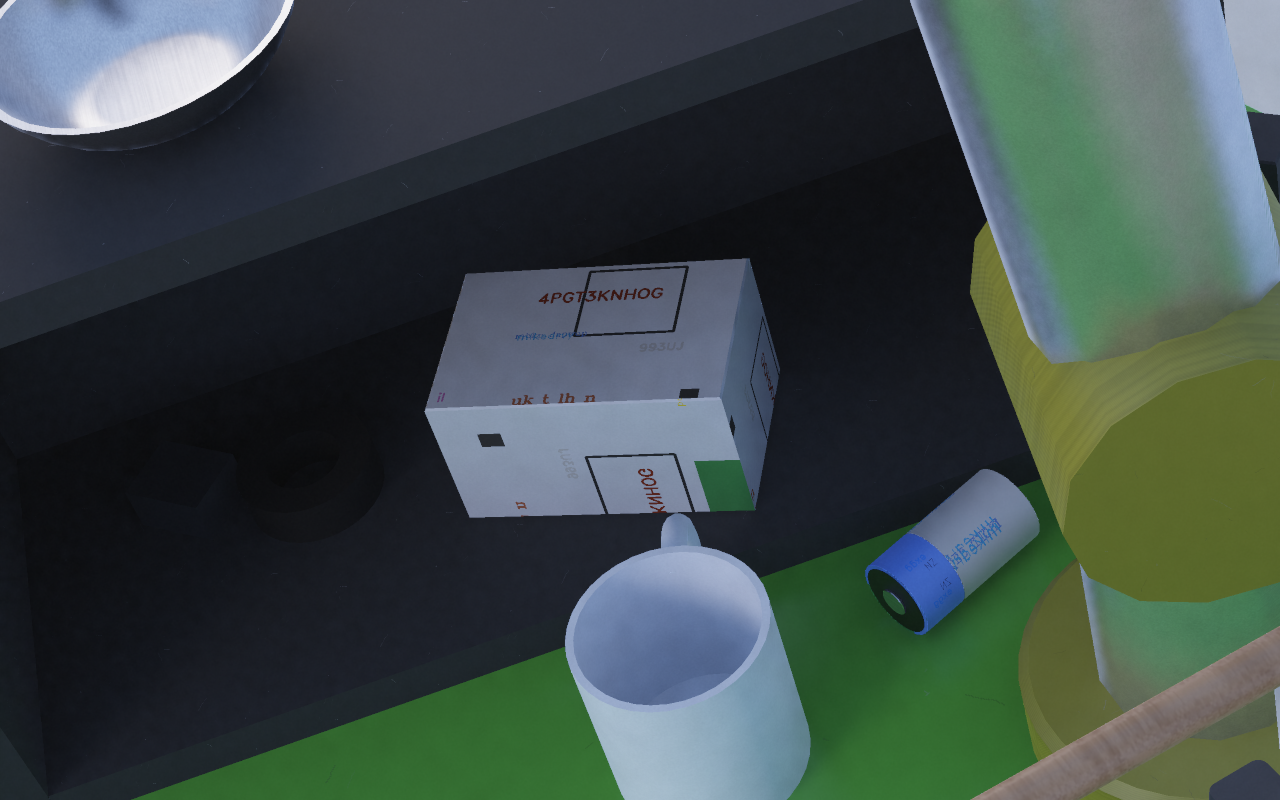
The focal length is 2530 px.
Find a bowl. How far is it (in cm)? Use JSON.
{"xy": [130, 66], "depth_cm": 88.5}
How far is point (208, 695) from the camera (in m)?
0.995
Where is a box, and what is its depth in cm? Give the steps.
Location: (607, 390)
Opposite edges: (430, 392), (777, 383)
Size in pixels = sqrt((777 - 430)^2 + (392 - 383)^2) = 347 px
Real size ≈ 14.2 cm
Depth = focal length * real size / size in pixels = 2530 * 14.2 / 347 = 103.5 cm
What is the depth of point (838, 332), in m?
1.052
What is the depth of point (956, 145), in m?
1.116
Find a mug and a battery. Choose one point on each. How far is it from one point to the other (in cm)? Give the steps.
Mug: at (682, 652), depth ≈ 95.1 cm
Battery: at (952, 551), depth ≈ 94.2 cm
Gap across the image ≈ 10.7 cm
Depth gap = 95.1 - 94.2 = 0.9 cm
Distance = sqrt(gap across the image^2 + depth gap^2) = sqrt(10.7^2 + 0.9^2) = 10.7 cm
